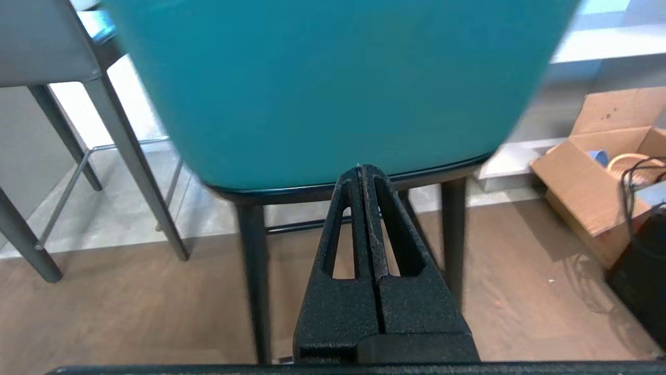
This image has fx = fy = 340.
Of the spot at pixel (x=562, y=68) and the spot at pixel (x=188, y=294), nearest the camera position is the spot at pixel (x=188, y=294).
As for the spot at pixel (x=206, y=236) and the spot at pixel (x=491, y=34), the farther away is the spot at pixel (x=206, y=236).
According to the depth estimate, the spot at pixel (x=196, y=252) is 98.9 centimetres from the camera.
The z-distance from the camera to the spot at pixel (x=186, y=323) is 82.1 centimetres.
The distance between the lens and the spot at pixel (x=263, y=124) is 26.8 centimetres.
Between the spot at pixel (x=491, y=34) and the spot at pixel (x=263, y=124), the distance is 18.2 centimetres.
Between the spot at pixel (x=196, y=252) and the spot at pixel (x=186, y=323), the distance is 22.5 centimetres.
